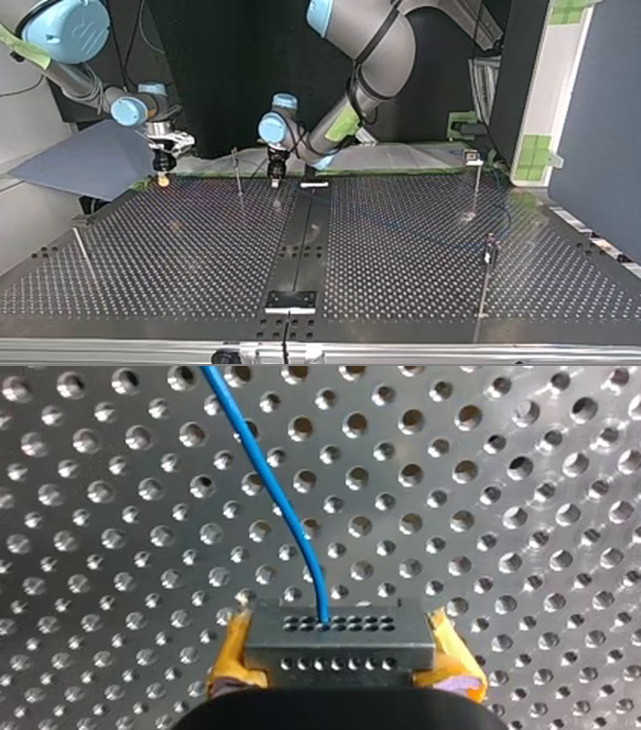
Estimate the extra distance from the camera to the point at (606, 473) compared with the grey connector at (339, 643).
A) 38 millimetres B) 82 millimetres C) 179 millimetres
B
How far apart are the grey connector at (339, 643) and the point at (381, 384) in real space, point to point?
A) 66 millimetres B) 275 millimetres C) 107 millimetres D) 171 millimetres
C
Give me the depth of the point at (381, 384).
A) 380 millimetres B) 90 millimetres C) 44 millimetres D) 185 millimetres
D
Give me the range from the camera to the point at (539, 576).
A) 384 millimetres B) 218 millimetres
B
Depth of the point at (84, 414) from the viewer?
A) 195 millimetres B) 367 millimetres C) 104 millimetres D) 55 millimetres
A
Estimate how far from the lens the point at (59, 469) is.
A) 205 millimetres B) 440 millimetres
A
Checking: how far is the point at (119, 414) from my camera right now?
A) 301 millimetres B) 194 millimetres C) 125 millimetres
B
